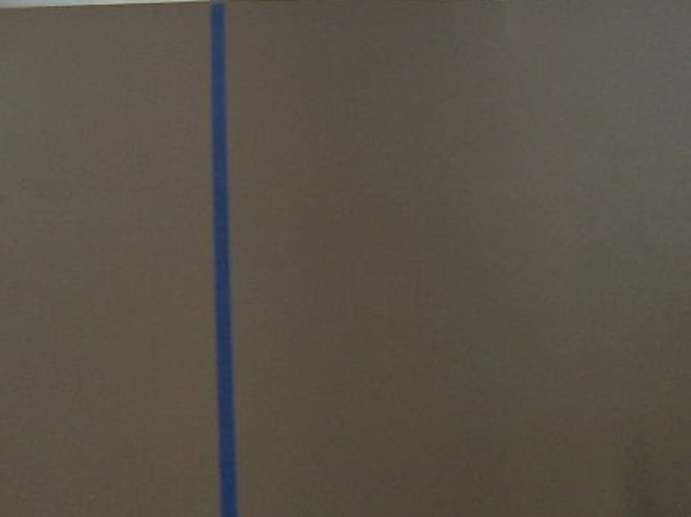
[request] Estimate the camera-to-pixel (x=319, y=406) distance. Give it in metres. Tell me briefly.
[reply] The depth of pixel (x=319, y=406) is 0.446 meters.
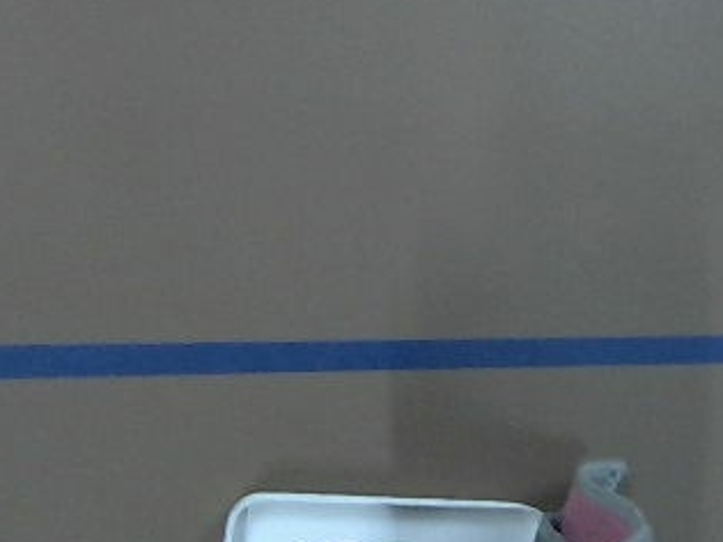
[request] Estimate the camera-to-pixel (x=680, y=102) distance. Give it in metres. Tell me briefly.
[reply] The depth of pixel (x=680, y=102) is 0.380 meters.
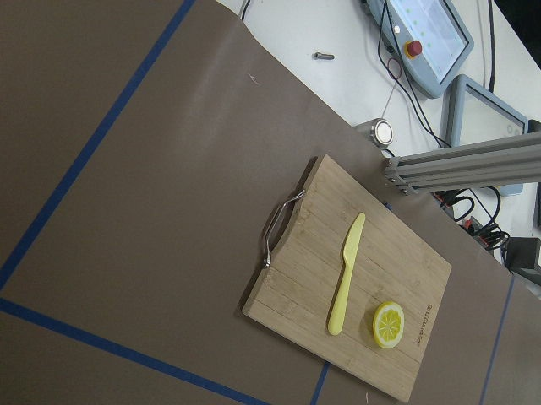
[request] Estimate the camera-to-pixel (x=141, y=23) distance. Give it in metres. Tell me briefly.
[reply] The depth of pixel (x=141, y=23) is 0.429 meters.
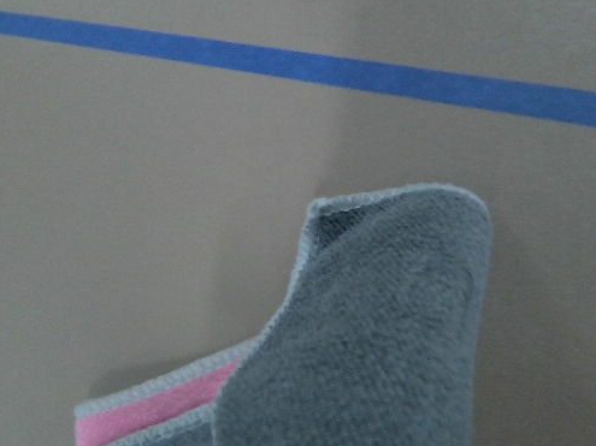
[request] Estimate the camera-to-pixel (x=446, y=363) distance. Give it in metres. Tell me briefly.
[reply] The depth of pixel (x=446, y=363) is 0.137 meters.
